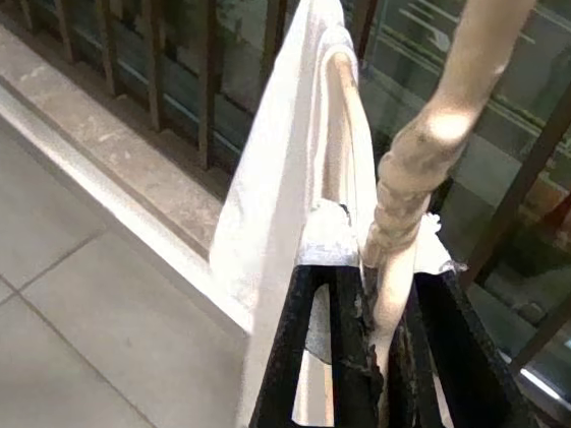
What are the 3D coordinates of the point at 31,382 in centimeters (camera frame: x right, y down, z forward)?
(-50.3, 33.4, 129.6)

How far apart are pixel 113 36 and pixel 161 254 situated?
1.460 ft

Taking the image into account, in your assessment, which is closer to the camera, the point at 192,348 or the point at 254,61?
the point at 254,61

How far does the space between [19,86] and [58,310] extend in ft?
1.548

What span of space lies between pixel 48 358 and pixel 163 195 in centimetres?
41.8

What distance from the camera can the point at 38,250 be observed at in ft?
4.852

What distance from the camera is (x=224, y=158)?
47.55 inches

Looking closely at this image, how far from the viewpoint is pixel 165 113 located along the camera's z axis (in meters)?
1.253

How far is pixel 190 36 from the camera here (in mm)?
1080

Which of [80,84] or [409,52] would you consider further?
[80,84]

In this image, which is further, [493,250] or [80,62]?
[80,62]

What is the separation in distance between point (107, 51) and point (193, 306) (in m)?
0.542

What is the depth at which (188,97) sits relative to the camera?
1183mm

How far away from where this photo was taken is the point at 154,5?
1.074m

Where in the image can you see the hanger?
(416,177)

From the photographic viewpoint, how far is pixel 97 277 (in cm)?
144.1

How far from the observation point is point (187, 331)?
4.499ft

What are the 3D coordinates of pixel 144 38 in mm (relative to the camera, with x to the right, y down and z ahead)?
(-248, -307, 1177)
